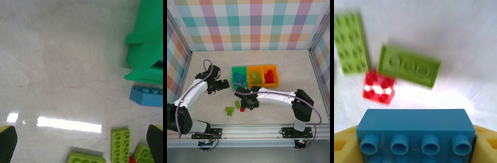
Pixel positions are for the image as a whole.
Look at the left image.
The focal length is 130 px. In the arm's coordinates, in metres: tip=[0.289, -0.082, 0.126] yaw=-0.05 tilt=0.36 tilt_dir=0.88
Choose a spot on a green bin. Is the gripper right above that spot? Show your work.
Green bin: at (150, 40)
Going straight down, the gripper lands at: (64, 93)
Gap right in the image: about 0.090 m
Gap up in the image: about 0.069 m
Image right, in the arm's axes = (cos(yaw), sin(yaw)) = (cos(-0.05), sin(-0.05)) = (0.999, -0.050)
Image up, in the arm's axes = (-sin(yaw), cos(yaw)) = (0.050, 0.999)
Move = gap right * image right + gap up * image up = 0.090 * (0.999, -0.050) + 0.069 * (0.050, 0.999) = (0.093, 0.064) m
New position = tip + move = (0.289, -0.082) + (0.093, 0.064) = (0.382, -0.018) m
Length of the move = sqrt(0.093^2 + 0.064^2) = 0.113 m
Lined up (within 0.02 m)? 0.113 >= 0.02, so no
